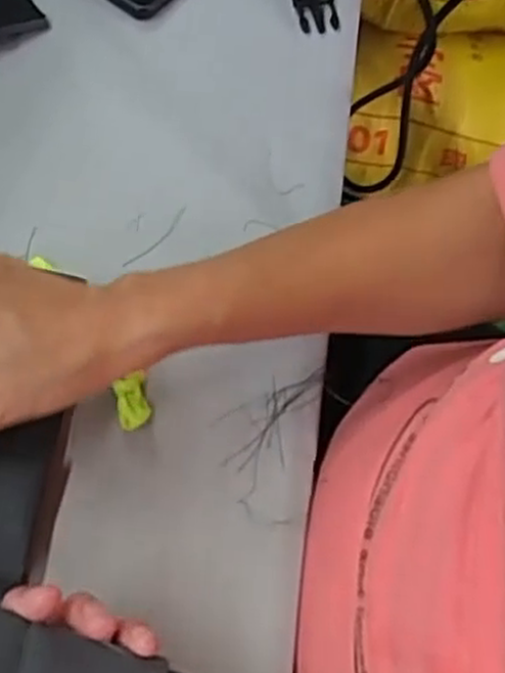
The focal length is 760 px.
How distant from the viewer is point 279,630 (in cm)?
39.8

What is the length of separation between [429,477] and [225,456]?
110 millimetres

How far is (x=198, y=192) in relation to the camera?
0.48 meters

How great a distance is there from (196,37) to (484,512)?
364 millimetres

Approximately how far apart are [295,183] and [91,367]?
215mm

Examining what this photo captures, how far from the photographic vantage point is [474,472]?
1.083 feet

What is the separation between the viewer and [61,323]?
0.32 m

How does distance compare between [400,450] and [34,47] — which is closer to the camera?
[400,450]

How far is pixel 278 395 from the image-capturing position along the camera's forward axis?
43.7 cm

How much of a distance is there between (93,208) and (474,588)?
27.7 cm

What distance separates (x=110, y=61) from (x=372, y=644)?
0.37 meters

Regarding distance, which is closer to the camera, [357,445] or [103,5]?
[357,445]

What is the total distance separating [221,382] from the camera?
436mm

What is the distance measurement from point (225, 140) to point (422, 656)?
0.31 meters

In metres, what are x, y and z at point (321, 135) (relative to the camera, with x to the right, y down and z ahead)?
(0.046, -0.135, 0.505)

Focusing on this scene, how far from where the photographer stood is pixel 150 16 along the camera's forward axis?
51.2 centimetres

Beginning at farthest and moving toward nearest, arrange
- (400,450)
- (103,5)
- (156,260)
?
(103,5)
(156,260)
(400,450)

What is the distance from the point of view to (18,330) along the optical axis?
12.21 inches

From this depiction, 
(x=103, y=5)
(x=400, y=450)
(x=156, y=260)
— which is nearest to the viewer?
(x=400, y=450)

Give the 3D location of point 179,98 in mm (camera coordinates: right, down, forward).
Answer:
(-49, -163, 501)

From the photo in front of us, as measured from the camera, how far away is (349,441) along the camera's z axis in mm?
429

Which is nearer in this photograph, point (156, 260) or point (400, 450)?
point (400, 450)

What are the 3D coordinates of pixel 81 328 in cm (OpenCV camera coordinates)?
(-7.3, -0.4, 32.2)
